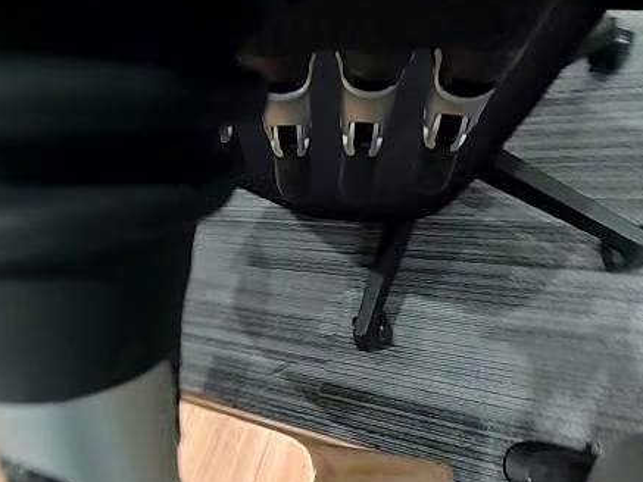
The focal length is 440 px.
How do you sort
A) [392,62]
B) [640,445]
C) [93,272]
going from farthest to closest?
[640,445], [392,62], [93,272]

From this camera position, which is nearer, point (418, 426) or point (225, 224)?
point (418, 426)

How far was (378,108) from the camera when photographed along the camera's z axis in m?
0.15

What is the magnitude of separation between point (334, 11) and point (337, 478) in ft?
0.71

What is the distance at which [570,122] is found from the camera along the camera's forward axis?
30.31 inches

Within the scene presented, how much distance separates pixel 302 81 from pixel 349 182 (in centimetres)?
5.8

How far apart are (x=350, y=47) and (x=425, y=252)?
71.4 cm

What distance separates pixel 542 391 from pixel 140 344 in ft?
2.21

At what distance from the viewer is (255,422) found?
0.717 feet

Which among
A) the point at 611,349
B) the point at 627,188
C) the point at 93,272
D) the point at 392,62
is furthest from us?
the point at 627,188

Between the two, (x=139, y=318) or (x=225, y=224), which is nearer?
(x=139, y=318)

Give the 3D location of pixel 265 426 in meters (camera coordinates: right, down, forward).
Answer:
(-0.028, 0.094, 0.216)

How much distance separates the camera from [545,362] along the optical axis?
625mm

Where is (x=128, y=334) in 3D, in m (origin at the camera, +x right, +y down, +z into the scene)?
(-0.026, 0.013, 0.059)

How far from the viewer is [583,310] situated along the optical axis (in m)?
0.64

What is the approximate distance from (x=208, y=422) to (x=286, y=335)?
1.891 ft

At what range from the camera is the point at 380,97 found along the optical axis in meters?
0.14

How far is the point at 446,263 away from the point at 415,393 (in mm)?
219

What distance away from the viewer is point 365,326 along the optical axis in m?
0.65

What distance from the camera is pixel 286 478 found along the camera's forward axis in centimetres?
19.7

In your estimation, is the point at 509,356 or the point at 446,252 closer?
the point at 509,356

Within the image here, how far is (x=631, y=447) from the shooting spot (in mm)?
169

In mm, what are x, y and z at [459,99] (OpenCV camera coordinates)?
(38, -39, 129)
